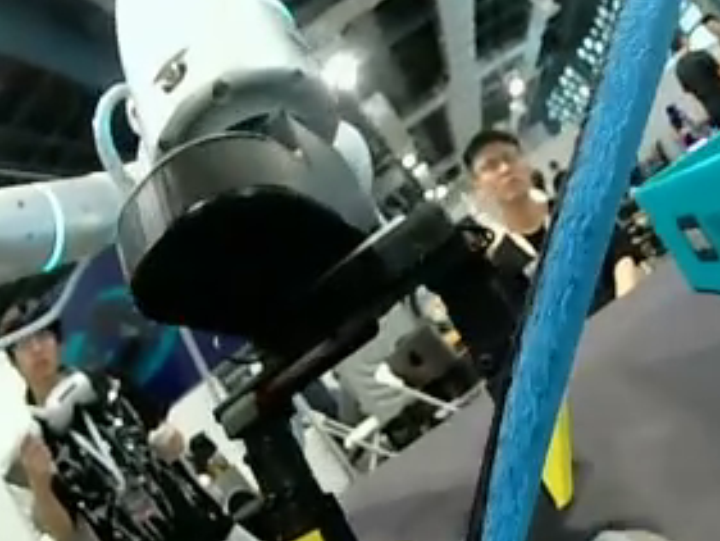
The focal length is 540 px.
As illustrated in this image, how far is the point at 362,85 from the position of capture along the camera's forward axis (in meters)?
7.602

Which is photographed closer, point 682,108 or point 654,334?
point 654,334

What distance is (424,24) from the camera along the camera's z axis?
24.250 feet

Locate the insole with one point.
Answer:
(582,211)

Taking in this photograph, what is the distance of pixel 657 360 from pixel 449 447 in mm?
331

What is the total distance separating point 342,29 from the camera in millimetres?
6833

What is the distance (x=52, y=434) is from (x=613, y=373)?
1.698m

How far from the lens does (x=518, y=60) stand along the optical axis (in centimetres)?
754.4

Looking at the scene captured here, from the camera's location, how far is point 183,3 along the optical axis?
0.251 metres

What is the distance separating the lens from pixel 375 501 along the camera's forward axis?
709 millimetres

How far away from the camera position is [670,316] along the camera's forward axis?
0.539m

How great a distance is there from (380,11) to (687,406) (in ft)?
24.766

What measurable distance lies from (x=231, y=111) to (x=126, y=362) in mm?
1793

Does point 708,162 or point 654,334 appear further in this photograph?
point 654,334

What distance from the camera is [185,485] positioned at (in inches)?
57.71

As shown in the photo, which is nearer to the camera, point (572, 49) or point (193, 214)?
point (193, 214)

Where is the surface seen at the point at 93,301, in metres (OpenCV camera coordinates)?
(-0.997, 0.078, 1.836)

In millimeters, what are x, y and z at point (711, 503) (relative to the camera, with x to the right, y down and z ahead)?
(187, 123, 226)
